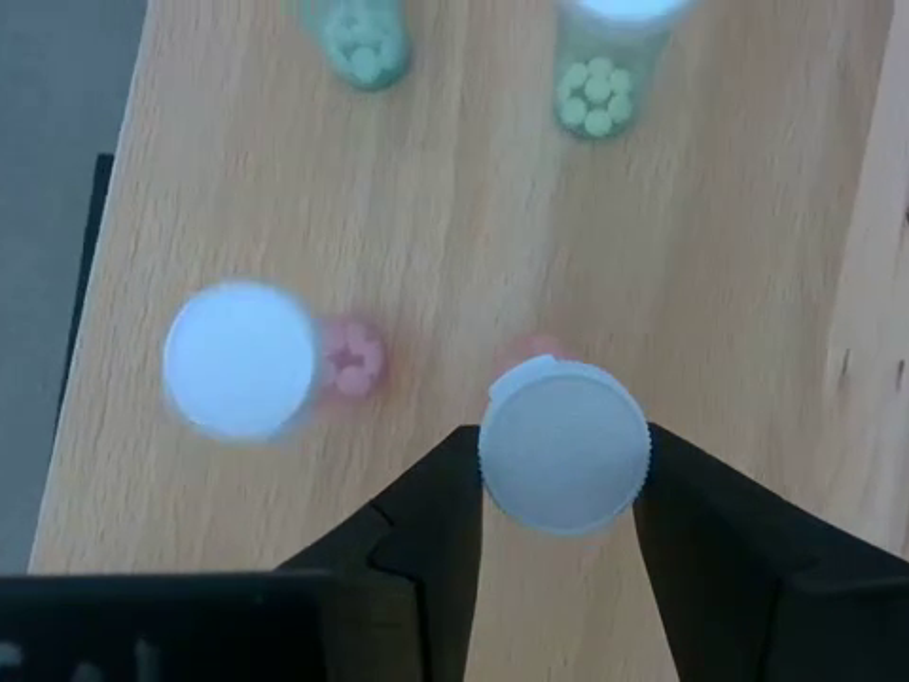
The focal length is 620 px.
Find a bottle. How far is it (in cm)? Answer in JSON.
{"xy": [347, 36], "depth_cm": 14.8}
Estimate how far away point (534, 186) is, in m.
0.16
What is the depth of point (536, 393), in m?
0.09
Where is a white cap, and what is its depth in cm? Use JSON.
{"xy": [565, 444], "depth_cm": 9.1}
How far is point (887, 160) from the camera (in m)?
0.30
